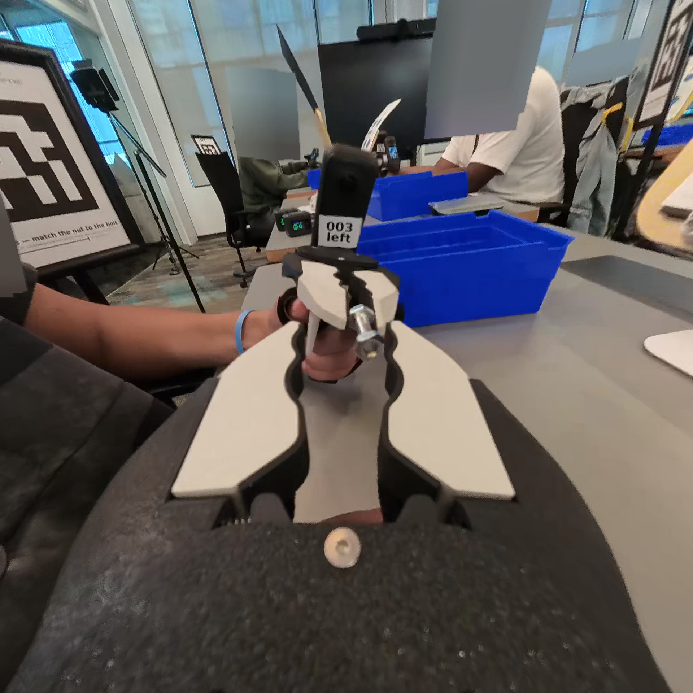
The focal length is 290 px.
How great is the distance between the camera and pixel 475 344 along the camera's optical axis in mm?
361

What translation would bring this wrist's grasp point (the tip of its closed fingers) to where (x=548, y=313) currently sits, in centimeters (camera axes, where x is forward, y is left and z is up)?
(25.7, -27.8, 3.5)

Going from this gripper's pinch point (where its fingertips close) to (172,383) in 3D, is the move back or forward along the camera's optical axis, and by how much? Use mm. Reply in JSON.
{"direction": "forward", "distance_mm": 244}

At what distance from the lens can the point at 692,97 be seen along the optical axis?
2103 mm

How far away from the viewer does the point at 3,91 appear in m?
0.414

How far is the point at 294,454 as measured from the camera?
2.75 inches

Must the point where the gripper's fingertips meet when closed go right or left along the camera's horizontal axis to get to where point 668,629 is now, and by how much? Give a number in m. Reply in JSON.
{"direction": "right", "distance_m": 0.161}

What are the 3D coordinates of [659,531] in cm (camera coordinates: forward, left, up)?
(17.9, -19.3, -11.4)

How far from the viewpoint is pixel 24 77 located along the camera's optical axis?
1.406ft

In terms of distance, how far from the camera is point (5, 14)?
288.9cm

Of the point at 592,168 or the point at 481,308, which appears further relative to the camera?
the point at 592,168

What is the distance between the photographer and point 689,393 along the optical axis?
0.857 ft

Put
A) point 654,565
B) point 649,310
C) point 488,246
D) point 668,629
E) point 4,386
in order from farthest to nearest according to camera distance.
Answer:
point 488,246
point 649,310
point 4,386
point 654,565
point 668,629

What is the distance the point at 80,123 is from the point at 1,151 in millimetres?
128

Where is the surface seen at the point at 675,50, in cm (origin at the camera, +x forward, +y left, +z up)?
(74.2, -83.9, 75.6)

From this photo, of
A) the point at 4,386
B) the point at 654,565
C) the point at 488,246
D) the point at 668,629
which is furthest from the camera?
the point at 488,246

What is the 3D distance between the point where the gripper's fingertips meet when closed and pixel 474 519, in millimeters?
100

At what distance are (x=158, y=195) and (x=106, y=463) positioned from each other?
16.782ft

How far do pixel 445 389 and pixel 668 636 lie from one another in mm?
190

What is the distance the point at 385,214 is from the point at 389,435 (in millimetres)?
920

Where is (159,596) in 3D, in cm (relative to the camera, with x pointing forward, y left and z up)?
(4.4, 2.8, -3.8)

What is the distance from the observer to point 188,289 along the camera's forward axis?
2.842 meters

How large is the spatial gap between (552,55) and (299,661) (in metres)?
6.528

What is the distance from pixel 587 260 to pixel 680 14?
2.702 ft

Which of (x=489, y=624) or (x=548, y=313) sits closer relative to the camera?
(x=489, y=624)

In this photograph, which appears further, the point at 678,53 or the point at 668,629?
the point at 678,53

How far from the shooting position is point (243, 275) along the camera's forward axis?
276.2 centimetres
